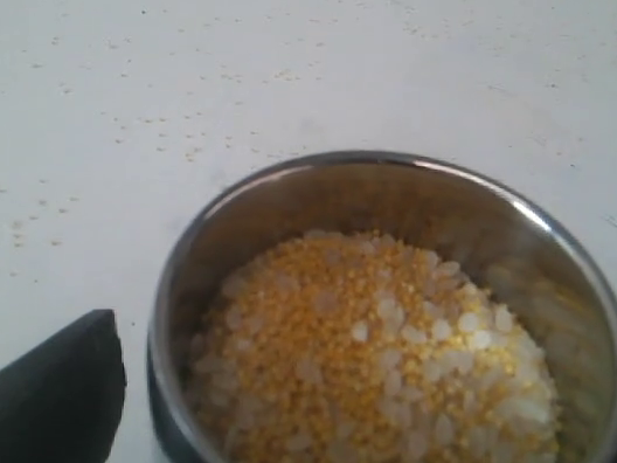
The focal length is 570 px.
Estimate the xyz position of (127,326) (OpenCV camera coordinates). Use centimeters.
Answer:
(-5.0, 2.6, 16.5)

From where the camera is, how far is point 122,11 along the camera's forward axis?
0.310 metres

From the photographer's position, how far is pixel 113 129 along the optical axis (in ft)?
0.761

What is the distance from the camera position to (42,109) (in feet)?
0.788

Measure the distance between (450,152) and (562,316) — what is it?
145 mm

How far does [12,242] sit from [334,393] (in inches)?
5.49

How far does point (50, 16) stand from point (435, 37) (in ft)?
0.668

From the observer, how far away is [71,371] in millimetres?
100

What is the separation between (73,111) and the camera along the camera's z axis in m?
0.240

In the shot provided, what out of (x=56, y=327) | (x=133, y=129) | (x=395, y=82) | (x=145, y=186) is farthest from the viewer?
(x=395, y=82)

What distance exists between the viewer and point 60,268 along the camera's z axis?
0.589 feet

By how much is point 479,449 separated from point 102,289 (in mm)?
124

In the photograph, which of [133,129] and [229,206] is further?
[133,129]

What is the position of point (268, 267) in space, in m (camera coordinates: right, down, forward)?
(-0.007, 0.007, 0.107)

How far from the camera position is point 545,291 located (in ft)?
0.319

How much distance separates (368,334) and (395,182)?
0.030 m

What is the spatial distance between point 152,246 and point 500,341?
12.1cm

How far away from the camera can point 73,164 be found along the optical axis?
215 millimetres

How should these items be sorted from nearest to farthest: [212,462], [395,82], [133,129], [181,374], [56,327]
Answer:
1. [212,462]
2. [181,374]
3. [56,327]
4. [133,129]
5. [395,82]

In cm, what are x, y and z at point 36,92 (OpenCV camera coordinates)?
(-11.6, -5.9, 24.9)

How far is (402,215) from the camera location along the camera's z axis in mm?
113

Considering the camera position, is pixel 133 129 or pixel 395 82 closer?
pixel 133 129
